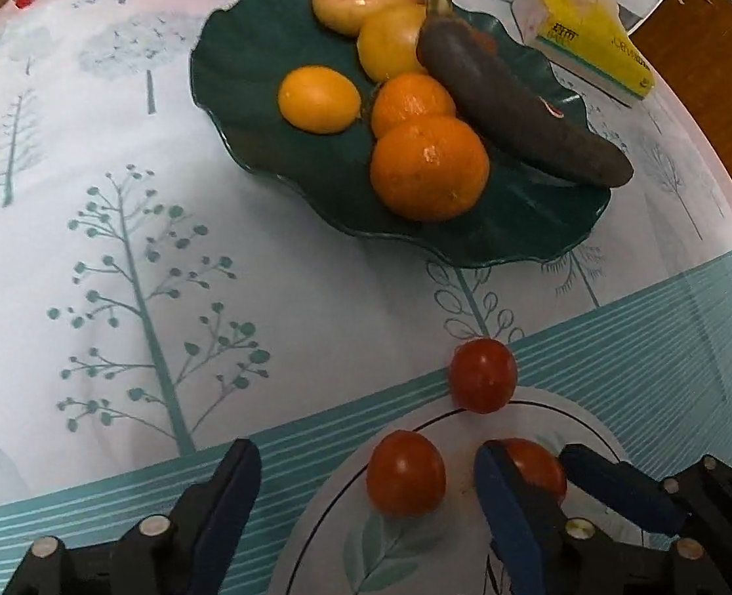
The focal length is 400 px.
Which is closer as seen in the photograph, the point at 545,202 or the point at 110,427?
the point at 110,427

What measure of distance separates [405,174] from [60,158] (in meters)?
0.164

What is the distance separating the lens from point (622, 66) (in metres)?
0.277

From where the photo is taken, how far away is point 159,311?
0.447 feet

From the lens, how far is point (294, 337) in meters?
0.146

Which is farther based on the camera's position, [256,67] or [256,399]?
[256,67]

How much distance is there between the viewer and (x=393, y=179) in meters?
0.142

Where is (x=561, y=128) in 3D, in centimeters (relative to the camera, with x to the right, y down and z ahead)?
(9.2, -8.3, 16.4)

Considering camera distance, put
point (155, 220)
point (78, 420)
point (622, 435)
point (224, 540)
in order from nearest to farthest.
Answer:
point (224, 540) < point (78, 420) < point (155, 220) < point (622, 435)

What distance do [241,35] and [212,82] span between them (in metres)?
0.055

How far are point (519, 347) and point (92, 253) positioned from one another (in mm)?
188

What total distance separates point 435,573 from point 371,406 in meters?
0.071

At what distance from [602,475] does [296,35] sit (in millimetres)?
269

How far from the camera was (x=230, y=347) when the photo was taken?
13.9cm

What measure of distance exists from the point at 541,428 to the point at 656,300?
0.463 ft

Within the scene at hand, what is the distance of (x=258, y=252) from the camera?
0.509ft

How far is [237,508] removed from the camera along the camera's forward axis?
3.39 inches

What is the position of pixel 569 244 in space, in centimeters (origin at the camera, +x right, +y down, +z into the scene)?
(9.4, -2.7, 17.0)

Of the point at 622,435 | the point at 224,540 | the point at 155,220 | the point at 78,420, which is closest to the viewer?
the point at 224,540

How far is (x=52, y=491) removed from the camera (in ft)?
0.327

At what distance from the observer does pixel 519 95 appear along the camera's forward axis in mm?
156

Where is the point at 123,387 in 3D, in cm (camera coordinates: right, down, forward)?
(-8.6, 3.0, 12.2)

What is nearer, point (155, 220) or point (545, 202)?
point (155, 220)
